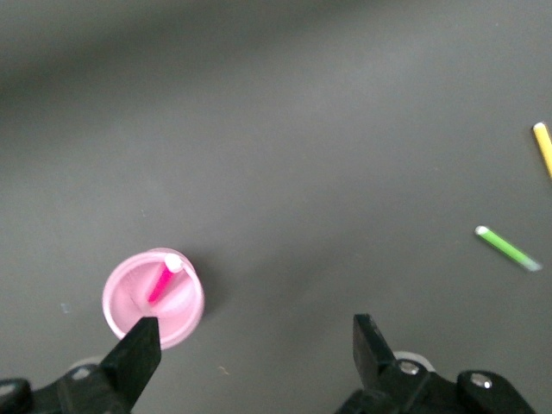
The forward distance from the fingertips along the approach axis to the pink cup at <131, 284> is 19.5 centimeters.
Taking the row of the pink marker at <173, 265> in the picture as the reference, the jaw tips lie below it.
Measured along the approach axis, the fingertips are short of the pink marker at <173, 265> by 20.6 centimeters.
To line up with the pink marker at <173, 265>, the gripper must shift left.
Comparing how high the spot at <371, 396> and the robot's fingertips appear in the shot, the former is lower.
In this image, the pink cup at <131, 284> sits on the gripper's left.
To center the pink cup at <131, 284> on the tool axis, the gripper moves 15.0 centimeters left and 3.5 centimeters down.
